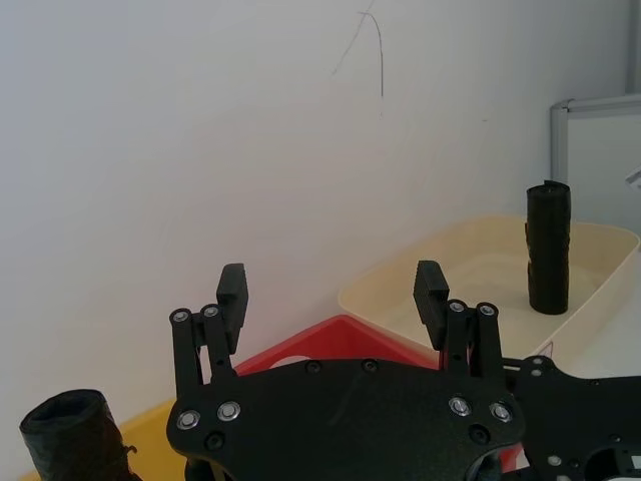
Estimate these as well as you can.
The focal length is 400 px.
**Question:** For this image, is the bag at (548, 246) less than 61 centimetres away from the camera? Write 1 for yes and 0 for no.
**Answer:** 1

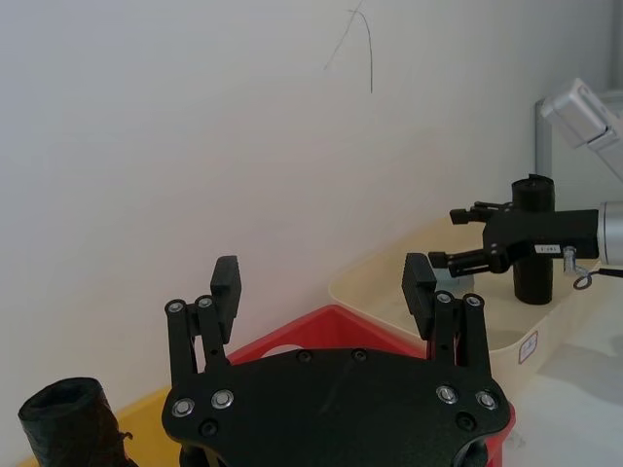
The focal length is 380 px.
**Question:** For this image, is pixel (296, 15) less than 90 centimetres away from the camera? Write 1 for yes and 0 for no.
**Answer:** 1

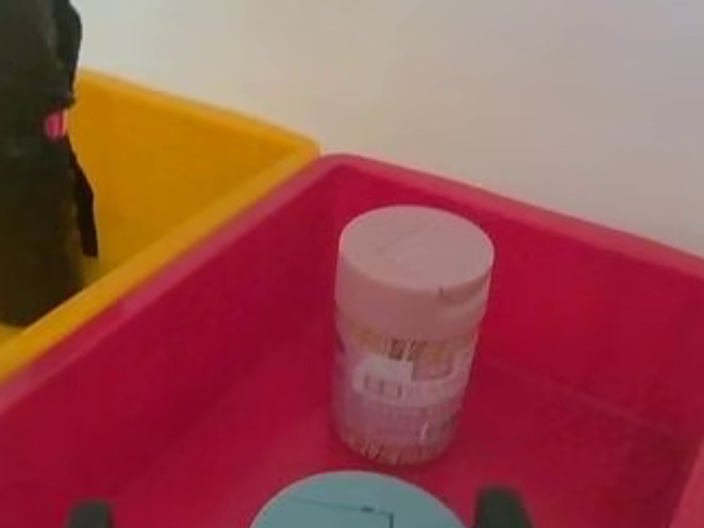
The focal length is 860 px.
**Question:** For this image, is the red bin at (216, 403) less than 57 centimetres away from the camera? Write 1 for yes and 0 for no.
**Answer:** 1

